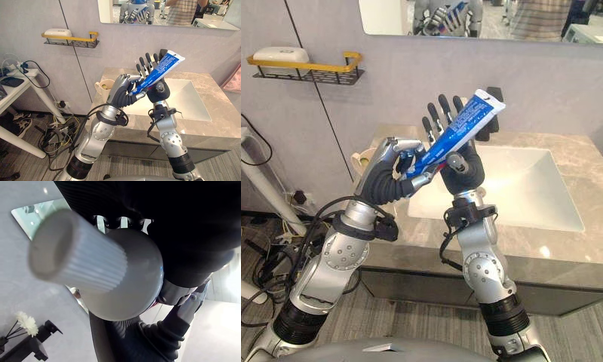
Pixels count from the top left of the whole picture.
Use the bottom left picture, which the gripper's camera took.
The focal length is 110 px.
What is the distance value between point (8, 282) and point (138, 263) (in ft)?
1.538

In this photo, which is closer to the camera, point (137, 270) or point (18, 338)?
point (137, 270)

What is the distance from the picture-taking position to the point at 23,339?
342mm

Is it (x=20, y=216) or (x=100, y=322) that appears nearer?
(x=100, y=322)

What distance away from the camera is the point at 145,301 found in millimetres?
69

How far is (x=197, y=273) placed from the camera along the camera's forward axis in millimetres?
69

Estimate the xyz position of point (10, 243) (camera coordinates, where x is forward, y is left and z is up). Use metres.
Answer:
(0.358, 0.361, 0.101)

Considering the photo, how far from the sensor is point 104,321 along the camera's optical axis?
4.70 inches

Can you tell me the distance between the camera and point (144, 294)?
69 millimetres

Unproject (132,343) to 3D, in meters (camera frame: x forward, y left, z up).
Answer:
(0.129, -0.009, -0.077)

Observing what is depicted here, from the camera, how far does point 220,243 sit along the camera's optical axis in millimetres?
52

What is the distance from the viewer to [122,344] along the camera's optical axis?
122 mm

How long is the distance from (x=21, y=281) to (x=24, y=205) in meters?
0.260

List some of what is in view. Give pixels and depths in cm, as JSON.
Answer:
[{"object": "white ribbed cap", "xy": [75, 264], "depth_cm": 5.0}]

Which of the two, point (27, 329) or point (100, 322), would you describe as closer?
point (100, 322)

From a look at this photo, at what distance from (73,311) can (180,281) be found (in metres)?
0.507

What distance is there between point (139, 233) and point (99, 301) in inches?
1.98

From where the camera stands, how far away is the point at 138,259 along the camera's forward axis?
0.068 m
